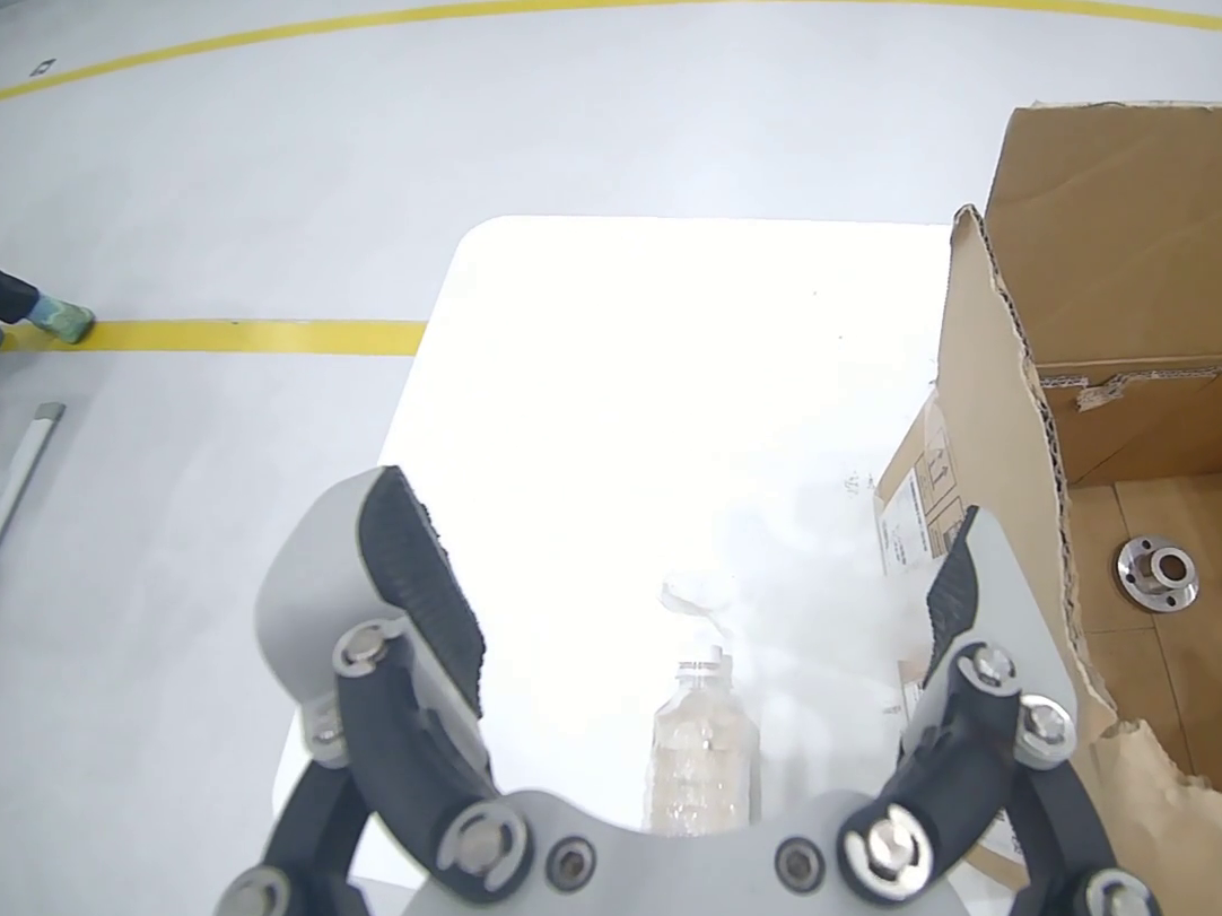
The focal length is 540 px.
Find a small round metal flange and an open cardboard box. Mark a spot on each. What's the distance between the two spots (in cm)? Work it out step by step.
Small round metal flange: at (1157, 573), depth ≈ 36.3 cm
Open cardboard box: at (1209, 233), depth ≈ 21.8 cm
Gap in the image plane ≈ 20.0 cm
Depth gap = 36.3 − 21.8 = 14.5 cm
Distance = √(gap in the image plane² + depth gap²) = √(20.0² + 14.5²) = 24.7 cm
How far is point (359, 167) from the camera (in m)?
1.52
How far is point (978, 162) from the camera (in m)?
1.41
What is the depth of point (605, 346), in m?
0.49
